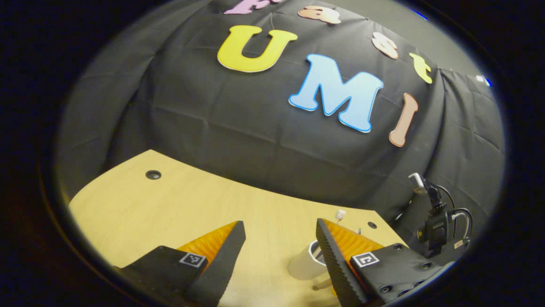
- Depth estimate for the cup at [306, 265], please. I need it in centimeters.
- ~22.3 cm
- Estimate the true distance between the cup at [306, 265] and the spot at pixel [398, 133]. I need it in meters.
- ~0.888 m
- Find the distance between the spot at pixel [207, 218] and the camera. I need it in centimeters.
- ~36.1 cm
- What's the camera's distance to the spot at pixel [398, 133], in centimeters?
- ~64.4 cm
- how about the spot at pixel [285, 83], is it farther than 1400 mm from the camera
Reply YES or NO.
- NO
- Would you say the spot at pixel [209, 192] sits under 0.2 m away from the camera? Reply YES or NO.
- NO
